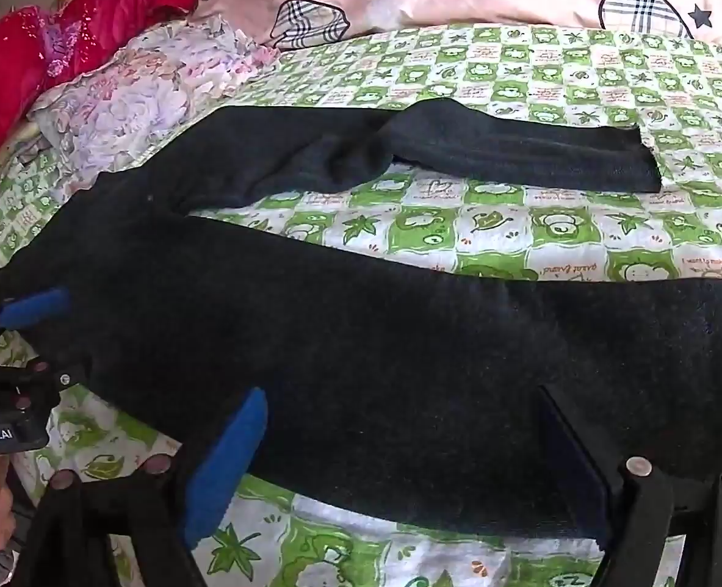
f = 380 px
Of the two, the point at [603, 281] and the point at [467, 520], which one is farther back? the point at [603, 281]
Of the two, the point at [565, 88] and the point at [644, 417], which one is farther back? the point at [565, 88]
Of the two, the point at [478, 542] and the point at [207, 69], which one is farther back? the point at [207, 69]
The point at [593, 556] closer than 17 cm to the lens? yes
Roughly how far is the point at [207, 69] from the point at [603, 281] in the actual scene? 68.5 cm
